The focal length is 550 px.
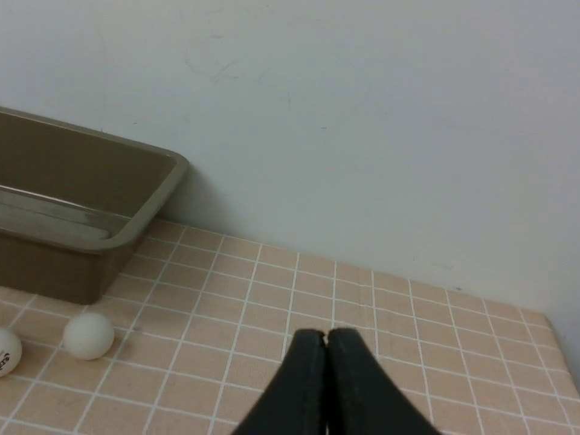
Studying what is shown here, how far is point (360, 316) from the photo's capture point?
60.2 centimetres

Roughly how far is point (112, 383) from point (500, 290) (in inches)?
18.50

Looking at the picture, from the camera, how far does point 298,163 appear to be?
636 millimetres

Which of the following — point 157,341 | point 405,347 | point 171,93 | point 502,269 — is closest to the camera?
point 157,341

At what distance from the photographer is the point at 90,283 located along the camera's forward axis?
505mm

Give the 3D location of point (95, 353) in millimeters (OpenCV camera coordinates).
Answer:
(-162, 113, 462)

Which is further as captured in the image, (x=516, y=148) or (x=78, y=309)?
(x=516, y=148)

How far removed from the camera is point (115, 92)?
62.7 cm

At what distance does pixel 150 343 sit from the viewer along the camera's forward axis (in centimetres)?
50.3

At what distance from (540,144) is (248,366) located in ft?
1.260

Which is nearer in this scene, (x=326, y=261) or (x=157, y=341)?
(x=157, y=341)

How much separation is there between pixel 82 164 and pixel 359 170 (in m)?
0.322

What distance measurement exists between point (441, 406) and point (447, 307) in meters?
0.169

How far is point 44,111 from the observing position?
0.651m

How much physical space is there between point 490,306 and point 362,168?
0.242 metres

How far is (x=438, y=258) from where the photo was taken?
2.203 feet

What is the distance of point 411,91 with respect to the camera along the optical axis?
577mm

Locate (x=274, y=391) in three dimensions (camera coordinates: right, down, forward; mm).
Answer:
(-2, 28, 88)

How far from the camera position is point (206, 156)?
650mm

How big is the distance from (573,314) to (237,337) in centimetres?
43.4

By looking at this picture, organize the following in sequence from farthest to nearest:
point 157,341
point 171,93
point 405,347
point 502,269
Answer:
point 502,269
point 171,93
point 405,347
point 157,341

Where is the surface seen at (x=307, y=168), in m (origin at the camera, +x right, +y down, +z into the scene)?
(0.021, -0.057, 0.638)

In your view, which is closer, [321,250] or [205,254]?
[205,254]
